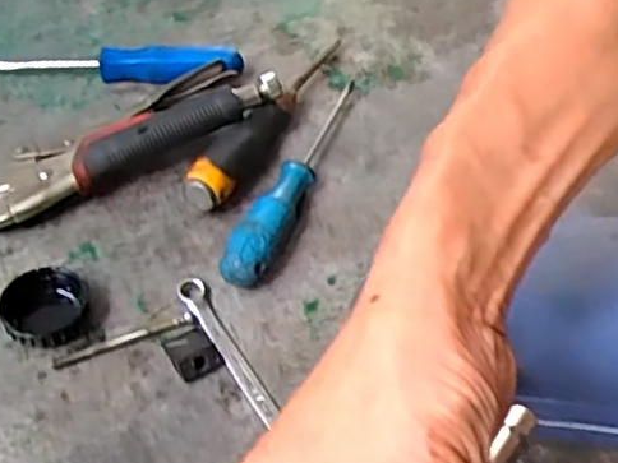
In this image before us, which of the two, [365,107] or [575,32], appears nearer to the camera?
[575,32]

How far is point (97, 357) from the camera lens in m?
0.445

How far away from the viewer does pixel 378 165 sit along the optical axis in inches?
21.59

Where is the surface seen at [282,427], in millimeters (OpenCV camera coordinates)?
(-8, 60, 253)

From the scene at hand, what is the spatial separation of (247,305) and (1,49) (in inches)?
11.43

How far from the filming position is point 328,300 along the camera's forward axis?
1.566 ft

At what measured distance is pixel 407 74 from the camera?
61.3cm

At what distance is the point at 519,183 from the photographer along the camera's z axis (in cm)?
28.1

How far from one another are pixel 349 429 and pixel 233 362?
0.212 m

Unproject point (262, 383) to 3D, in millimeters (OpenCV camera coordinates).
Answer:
(-24, 80, 439)

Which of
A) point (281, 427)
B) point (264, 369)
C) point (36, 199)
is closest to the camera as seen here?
point (281, 427)

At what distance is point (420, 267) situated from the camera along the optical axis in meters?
0.258

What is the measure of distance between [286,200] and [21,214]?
0.155 m

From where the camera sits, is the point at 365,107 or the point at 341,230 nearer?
the point at 341,230

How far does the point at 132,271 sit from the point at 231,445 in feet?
0.413

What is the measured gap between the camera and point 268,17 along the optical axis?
0.657m

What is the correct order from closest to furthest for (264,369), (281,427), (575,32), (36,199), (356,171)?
(281,427), (575,32), (264,369), (36,199), (356,171)

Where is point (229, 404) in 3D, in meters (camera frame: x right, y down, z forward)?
(-0.041, 0.090, 0.432)

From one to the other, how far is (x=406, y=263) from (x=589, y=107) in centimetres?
9.6

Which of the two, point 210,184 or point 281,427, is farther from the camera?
point 210,184

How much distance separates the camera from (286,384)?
0.440 m

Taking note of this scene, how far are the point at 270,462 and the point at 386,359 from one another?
0.153ft

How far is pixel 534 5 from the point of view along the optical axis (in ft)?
0.992
